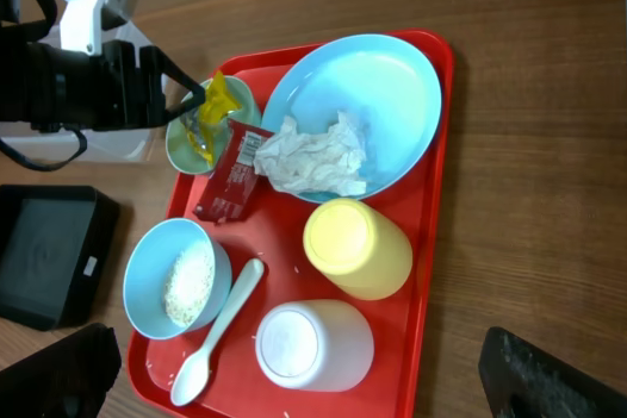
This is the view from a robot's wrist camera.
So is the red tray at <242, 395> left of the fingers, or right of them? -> left
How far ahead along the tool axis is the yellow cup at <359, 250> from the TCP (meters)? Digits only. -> 0.154
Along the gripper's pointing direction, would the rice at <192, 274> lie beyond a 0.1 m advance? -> yes
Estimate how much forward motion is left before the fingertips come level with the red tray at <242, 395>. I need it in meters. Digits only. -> 0.178
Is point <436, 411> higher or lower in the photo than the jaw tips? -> lower
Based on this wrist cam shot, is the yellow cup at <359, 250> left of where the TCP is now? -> no
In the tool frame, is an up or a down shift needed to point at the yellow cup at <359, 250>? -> down
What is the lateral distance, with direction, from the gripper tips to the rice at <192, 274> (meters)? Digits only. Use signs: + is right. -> -0.112
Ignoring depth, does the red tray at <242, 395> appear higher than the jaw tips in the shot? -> no
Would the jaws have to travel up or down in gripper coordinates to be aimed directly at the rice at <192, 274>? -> down
